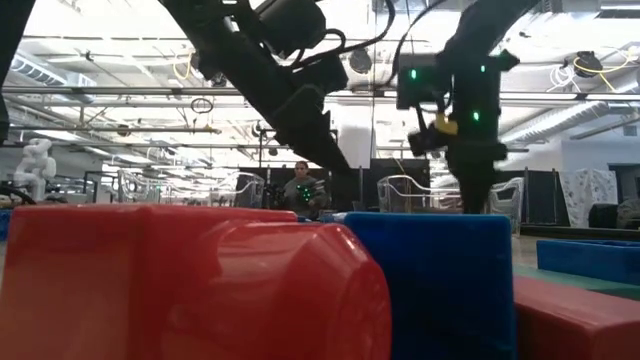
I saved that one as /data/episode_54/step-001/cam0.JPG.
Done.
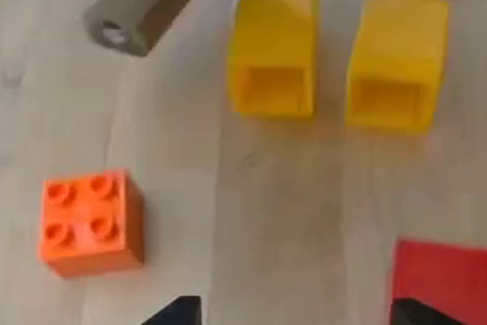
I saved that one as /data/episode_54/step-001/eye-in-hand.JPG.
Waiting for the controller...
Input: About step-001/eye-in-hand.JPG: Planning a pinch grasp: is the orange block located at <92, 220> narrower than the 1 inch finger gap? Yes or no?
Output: no
